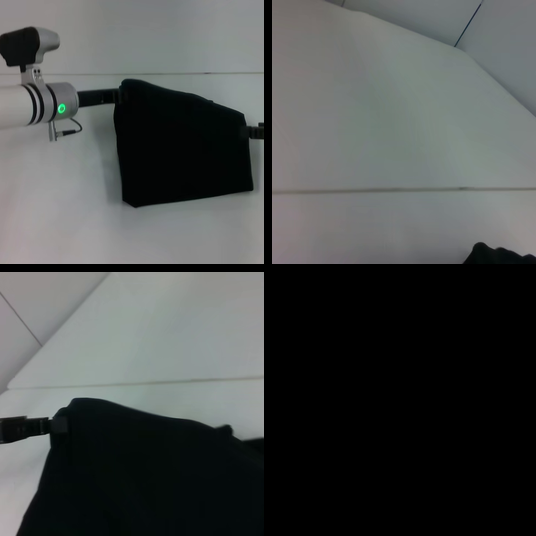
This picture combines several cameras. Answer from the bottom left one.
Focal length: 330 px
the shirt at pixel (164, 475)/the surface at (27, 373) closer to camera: The shirt at pixel (164, 475)
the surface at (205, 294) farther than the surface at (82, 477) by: 24 cm
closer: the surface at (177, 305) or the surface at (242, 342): The surface at (242, 342)
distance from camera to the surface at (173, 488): 34 cm
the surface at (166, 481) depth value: 35 cm
